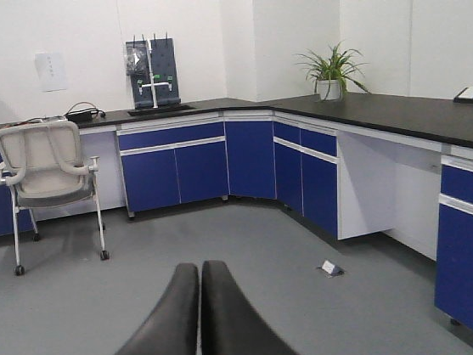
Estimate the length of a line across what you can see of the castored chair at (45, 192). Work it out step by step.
Real span ≈ 48.6 cm
Opposite edges: (11, 199), (96, 184)
Span in the image = √((96 - 11)² + (199 - 184)²) = 86 px
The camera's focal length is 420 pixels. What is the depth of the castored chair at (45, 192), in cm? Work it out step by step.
Depth = focal length × real span / span in the image = 420 × 48.6 / 86 = 237.3 cm
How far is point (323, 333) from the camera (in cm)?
165.5
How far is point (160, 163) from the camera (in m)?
3.003
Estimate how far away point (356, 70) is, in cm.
294.5
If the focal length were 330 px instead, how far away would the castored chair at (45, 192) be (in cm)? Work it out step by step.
Depth = focal length × real span / span in the image = 330 × 48.6 / 86 = 186.5 cm
